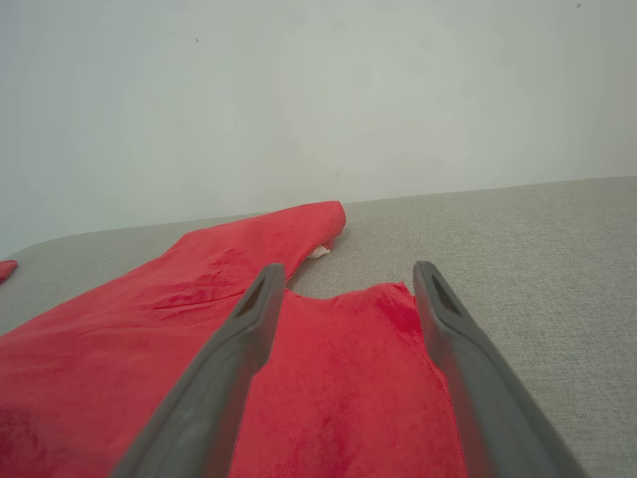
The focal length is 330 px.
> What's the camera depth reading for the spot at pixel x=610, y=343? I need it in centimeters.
Looking through the camera, the spot at pixel x=610, y=343 is about 16.8 centimetres away.
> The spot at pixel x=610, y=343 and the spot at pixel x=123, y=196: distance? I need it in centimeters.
A string stretched from the spot at pixel x=610, y=343 to the spot at pixel x=123, y=196 would measure 84.3 centimetres.
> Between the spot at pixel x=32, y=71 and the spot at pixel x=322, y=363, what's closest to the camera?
For the spot at pixel x=32, y=71 versus the spot at pixel x=322, y=363, closer to the camera is the spot at pixel x=322, y=363.
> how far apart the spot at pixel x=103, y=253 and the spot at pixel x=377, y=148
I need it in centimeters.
The spot at pixel x=103, y=253 and the spot at pixel x=377, y=148 sit about 44.5 centimetres from each other.
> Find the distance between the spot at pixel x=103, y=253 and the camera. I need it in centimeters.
From where the picture was taken, the spot at pixel x=103, y=253 is about 46.4 centimetres away.
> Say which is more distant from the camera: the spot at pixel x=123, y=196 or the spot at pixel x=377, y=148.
When the spot at pixel x=123, y=196 and the spot at pixel x=377, y=148 are compared by camera distance, the farther is the spot at pixel x=123, y=196.
